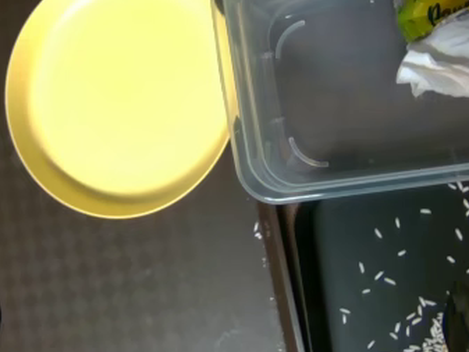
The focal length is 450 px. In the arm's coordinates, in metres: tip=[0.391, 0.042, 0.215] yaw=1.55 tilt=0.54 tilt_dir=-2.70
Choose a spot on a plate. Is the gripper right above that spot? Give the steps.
Plate: at (116, 116)
Where the gripper would land: (301, 219)
Error right in the picture: about -0.140 m
Error up in the picture: about 0.074 m
Picture right, in the arm's axes = (cos(yaw), sin(yaw)) = (cos(1.55), sin(1.55)) = (0.021, 1.000)
Picture up, in the arm's axes = (-sin(yaw), cos(yaw)) = (-1.000, 0.021)
Move = error right * picture right + error up * picture up = -0.140 * (0.021, 1.000) + 0.074 * (-1.000, 0.021) = (-0.077, -0.138) m
Goal = tip + move = (0.391, 0.042) + (-0.077, -0.138) = (0.314, -0.096) m
Distance to move = sqrt((-0.077)^2 + (-0.138)^2) = 0.158 m
Lined up (within 0.02 m)? 0.158 >= 0.02, so no
